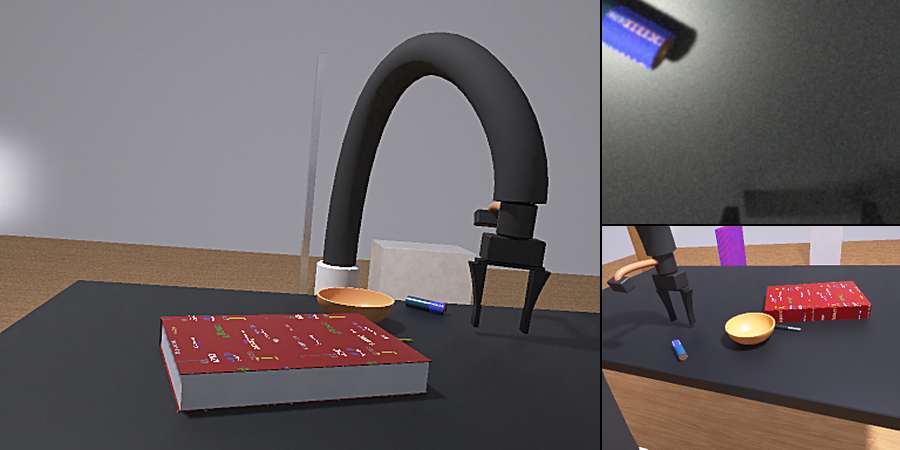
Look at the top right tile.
How far does point (723, 46) lie from the point of view of this shot?
Answer: 14.7 cm
Point (723, 46) from point (899, 123), distance?
Answer: 9.3 cm
Estimate depth: point (879, 61).
Answer: 13.7 cm
Is point (889, 28) more distant from the camera than 30 cm? Yes or no?
Answer: no
What's the depth to point (618, 173)?
Answer: 18.4 cm
